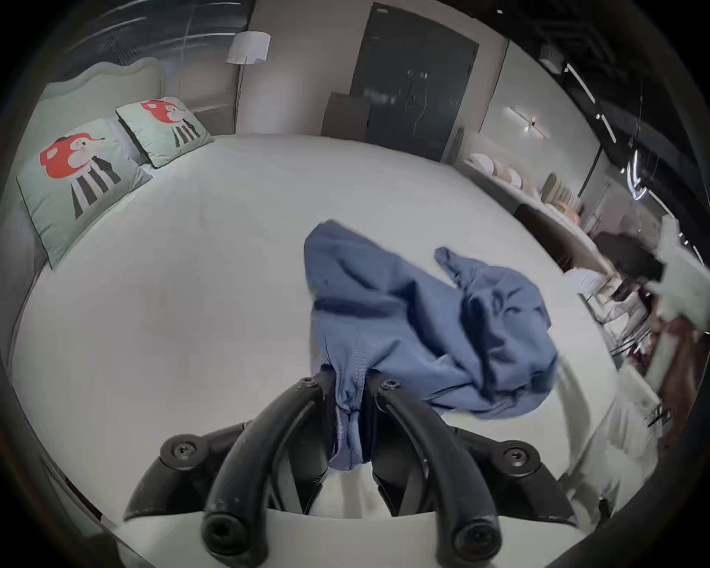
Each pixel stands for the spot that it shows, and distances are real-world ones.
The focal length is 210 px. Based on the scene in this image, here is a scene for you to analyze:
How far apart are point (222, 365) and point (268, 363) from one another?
45 mm

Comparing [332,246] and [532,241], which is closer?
[332,246]

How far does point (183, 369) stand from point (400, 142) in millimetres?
3041

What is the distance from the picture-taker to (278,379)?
0.16m

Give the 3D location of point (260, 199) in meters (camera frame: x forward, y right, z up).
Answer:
(0.362, -0.185, 0.164)

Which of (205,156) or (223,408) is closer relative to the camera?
(223,408)

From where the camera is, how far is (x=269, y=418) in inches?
2.43

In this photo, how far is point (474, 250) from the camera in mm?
397

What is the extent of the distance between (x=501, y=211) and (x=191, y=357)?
106.3cm

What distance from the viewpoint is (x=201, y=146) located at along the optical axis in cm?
65.7

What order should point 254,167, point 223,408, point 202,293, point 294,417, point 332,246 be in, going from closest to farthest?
1. point 294,417
2. point 223,408
3. point 202,293
4. point 332,246
5. point 254,167

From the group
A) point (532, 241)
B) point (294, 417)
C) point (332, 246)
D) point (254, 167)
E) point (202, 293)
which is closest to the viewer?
point (294, 417)

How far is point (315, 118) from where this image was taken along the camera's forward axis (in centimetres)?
195.3

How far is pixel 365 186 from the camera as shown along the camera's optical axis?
501mm

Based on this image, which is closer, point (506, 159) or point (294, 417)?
point (294, 417)

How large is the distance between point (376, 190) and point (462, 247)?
0.26 metres

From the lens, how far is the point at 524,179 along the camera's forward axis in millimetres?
2221

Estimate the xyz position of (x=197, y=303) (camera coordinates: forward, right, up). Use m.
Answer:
(0.190, -0.175, -0.022)

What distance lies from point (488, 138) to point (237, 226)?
3.54m

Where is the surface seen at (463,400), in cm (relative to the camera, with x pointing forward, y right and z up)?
(16.4, 10.3, -11.2)

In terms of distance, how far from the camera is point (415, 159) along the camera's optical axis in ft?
3.33

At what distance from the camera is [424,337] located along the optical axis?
0.21 meters

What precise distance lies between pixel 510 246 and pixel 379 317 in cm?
50.7
